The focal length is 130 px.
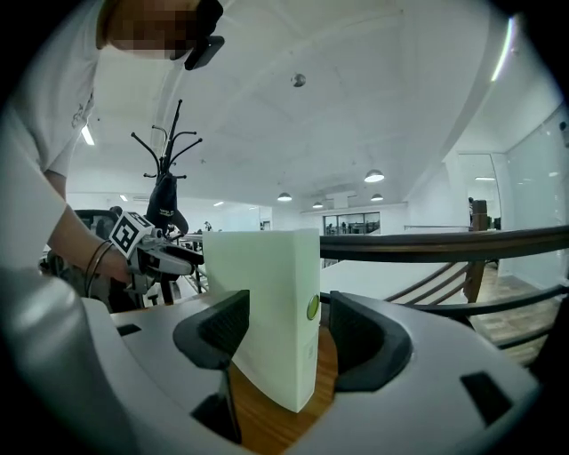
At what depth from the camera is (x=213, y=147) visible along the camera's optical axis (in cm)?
331.2

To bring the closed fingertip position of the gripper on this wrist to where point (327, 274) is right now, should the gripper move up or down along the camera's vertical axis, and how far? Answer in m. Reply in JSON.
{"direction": "down", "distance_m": 0.639}

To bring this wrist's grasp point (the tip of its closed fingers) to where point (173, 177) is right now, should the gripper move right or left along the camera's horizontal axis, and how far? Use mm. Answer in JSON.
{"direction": "left", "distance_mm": 518}

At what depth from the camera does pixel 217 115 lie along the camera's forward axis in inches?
88.44

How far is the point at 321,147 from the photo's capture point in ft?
12.212

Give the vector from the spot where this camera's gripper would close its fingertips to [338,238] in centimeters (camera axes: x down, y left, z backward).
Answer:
(-1.5, -17.8, -31.4)

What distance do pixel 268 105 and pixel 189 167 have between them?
281.9 cm

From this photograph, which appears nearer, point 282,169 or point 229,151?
point 229,151

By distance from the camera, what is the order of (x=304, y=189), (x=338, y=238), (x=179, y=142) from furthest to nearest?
(x=304, y=189) > (x=179, y=142) > (x=338, y=238)

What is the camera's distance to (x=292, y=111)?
2.408 meters

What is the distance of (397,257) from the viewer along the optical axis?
0.309m

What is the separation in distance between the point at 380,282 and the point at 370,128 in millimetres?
3554

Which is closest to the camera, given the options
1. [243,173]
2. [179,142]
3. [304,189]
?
[179,142]

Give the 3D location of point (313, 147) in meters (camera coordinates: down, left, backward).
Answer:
(-2.452, -0.850, -3.768)

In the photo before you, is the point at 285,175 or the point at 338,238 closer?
the point at 338,238

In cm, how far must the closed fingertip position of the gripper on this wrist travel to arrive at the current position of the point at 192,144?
78.9

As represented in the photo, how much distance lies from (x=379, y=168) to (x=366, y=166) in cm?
56.4

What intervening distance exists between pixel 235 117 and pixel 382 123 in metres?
3.513

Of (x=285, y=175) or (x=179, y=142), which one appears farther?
(x=285, y=175)

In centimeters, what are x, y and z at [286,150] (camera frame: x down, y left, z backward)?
(-241.8, -2.6, -391.0)

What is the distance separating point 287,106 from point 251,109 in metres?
0.777

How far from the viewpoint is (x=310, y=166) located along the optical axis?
4868 millimetres

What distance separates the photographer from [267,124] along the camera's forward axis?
279.5 cm

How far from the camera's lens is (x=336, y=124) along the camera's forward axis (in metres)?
2.717

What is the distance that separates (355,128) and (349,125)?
0.182 meters

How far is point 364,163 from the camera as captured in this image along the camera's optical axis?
427.7cm

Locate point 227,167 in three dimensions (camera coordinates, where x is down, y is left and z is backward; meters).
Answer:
(-1.992, 1.962, -4.068)
